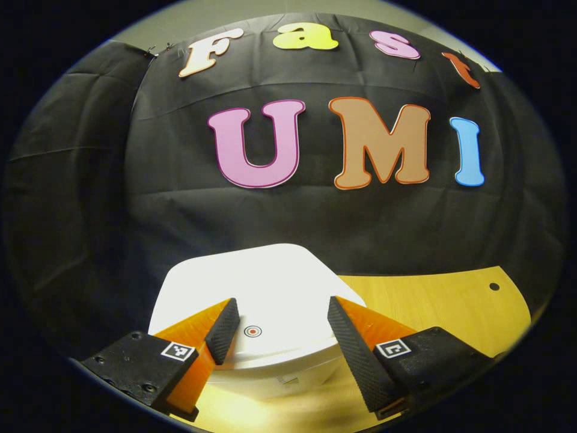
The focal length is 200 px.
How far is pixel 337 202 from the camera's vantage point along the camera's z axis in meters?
0.56

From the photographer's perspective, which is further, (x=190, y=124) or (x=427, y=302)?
(x=190, y=124)

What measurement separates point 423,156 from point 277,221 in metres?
0.54

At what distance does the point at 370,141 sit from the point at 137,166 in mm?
842

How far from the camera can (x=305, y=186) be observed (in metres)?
0.56

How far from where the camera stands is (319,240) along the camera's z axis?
2.058 ft

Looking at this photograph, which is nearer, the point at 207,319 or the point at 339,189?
the point at 207,319

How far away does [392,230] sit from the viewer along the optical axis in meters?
0.57

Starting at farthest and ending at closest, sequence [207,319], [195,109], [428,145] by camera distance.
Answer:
[195,109]
[428,145]
[207,319]

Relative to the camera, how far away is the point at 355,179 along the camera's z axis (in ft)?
1.71

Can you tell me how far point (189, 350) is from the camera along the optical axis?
6.3cm

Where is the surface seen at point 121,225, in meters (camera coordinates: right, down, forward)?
(-0.637, 0.035, 0.516)

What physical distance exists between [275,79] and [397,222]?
649 mm

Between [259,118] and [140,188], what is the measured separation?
55.6cm

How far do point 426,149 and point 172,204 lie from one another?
0.91 m

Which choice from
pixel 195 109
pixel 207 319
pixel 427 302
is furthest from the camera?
pixel 195 109

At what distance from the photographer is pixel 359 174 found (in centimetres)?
51.1

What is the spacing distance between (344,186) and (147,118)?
2.646 ft

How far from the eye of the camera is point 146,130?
1.715 ft

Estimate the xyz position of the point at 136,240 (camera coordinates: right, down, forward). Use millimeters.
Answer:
(-640, 112, 607)

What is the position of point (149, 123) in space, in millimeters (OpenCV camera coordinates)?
(-543, -422, 515)

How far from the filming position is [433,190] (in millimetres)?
489
